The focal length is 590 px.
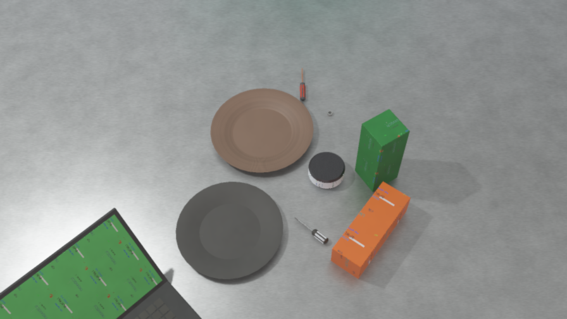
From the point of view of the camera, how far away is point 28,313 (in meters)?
1.103

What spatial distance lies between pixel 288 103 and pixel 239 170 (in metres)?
0.223

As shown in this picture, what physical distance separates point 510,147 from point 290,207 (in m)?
0.556

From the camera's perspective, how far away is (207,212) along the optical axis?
4.419 feet

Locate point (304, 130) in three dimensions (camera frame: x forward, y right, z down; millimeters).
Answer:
(1454, 51, -72)

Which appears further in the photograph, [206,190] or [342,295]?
[206,190]

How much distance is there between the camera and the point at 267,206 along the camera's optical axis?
134.2 centimetres

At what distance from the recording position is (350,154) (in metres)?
1.429

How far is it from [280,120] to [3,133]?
2.278 feet

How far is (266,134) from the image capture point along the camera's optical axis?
4.793 ft

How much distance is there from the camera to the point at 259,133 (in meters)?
1.463

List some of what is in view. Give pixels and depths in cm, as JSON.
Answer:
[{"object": "box", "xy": [381, 149], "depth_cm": 122.2}, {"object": "plate", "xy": [229, 230], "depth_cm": 132.2}, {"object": "screwdriver", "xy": [316, 233], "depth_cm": 130.1}]

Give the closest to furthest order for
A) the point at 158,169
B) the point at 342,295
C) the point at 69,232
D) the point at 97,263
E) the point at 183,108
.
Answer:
the point at 97,263 → the point at 342,295 → the point at 69,232 → the point at 158,169 → the point at 183,108

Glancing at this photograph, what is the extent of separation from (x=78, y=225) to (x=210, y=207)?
300 millimetres

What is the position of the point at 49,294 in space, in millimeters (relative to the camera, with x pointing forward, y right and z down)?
(1117, -442, 255)

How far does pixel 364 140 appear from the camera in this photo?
127.4cm

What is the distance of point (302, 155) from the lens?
140.7cm

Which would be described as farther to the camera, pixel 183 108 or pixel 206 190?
pixel 183 108
